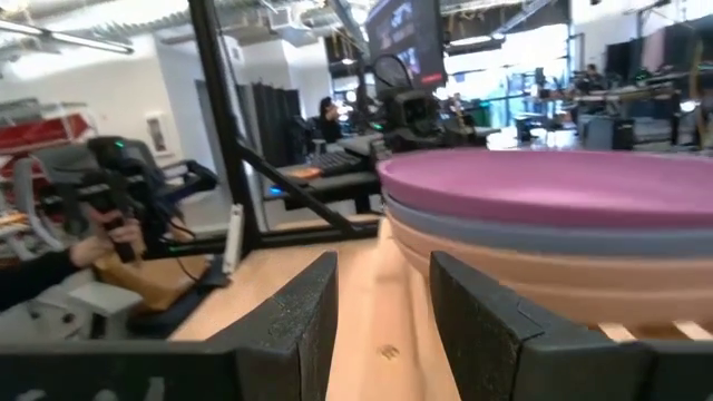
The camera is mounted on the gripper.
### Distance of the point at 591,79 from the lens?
Roughly 4.85 m.

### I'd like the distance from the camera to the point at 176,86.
Roughly 5.15 m.

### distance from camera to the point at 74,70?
Roughly 4.72 m.

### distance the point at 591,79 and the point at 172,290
Roughly 5.62 m.

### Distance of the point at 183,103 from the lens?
Roughly 5.23 m.

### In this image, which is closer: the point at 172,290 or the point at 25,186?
The point at 172,290.

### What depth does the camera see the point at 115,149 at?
Roughly 0.83 m.

